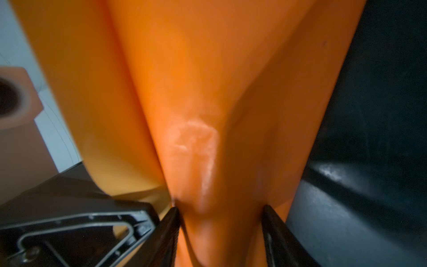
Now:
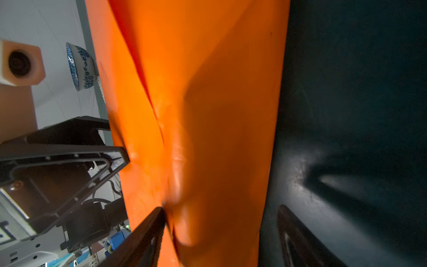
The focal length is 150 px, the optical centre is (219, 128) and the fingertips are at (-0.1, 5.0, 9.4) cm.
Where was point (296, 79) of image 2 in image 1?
[350, 92]
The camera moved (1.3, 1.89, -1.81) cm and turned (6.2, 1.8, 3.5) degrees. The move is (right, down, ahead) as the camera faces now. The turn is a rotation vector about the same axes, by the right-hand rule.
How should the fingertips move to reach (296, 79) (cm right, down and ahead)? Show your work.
In image 1: (350, 92)
Lens distortion: small
Without the rotation = (350, 92) rotated by (-6.2, -1.8, -3.5) degrees = (337, 102)
Shift in x = 337 - 296 = 41 px
Pixels from centre = 337 - 219 = 118 px
Depth = (focal length · move right - pixels from centre · move ahead) / shift = (150 · 1.3 - 118 · (-1.81)) / 41 = (195 - (-213.58)) / 41 = 408.58 / 41 = 10.0 cm
Right of the camera ≈ 5.1 cm
Down from the camera ≈ -3.1 cm
From the fingertips = (right, down, depth) - fingertips = (5.1, -3.1, 10.0) - (-0.1, 5.0, 9.4) = (5.2, -8.1, 0.6) cm
Between the fingers? no
